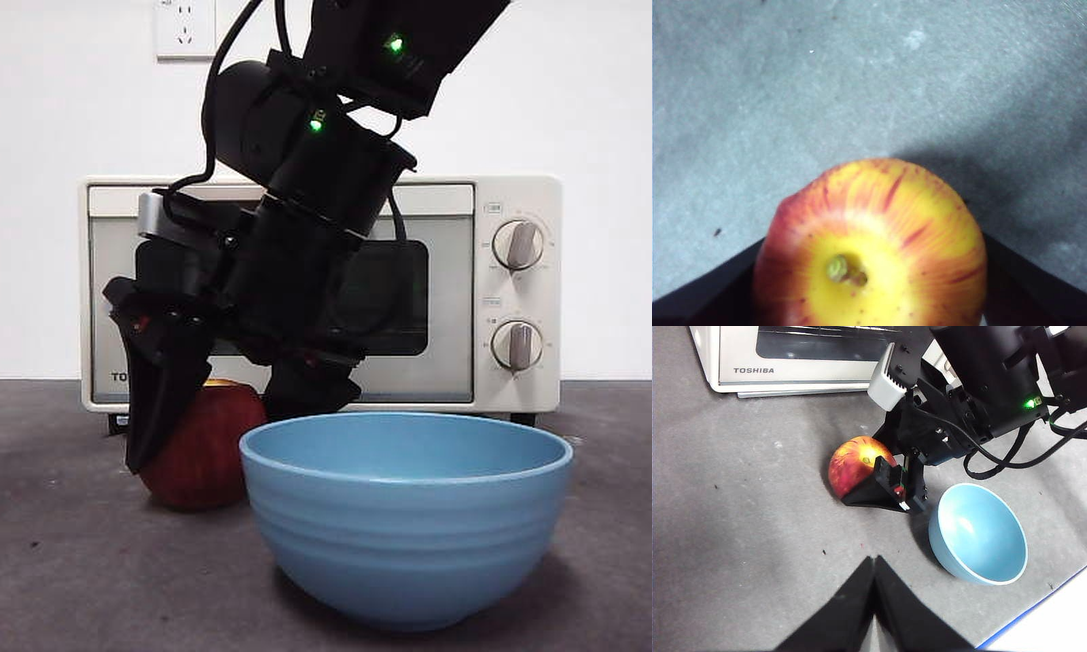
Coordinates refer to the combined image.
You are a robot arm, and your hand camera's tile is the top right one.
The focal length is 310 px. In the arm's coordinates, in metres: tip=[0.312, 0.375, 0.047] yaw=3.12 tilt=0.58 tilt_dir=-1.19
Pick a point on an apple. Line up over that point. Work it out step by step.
Apple: at (876, 251)
Spot straight below the gripper: (877, 235)
Error right in the image ≈ 0.011 m
Error up in the image ≈ 0.000 m
Image right, in the arm's axes = (cos(yaw), sin(yaw)) = (cos(3.12), sin(3.12)) = (-1.000, 0.022)
Image up, in the arm's axes = (-sin(yaw), cos(yaw)) = (-0.022, -1.000)
Move = error right · image right + error up · image up = 0.011 · (-1.000, 0.022) + 0.000 · (-0.022, -1.000) = (-0.011, 0.000) m
Goal = tip + move = (0.312, 0.375) + (-0.011, 0.000) = (0.301, 0.375) m
Distance to move = √((-0.011)² + 0.000²) = 0.011 m
Lined up already (within 0.02 m)? 0.011 < 0.02, so yes
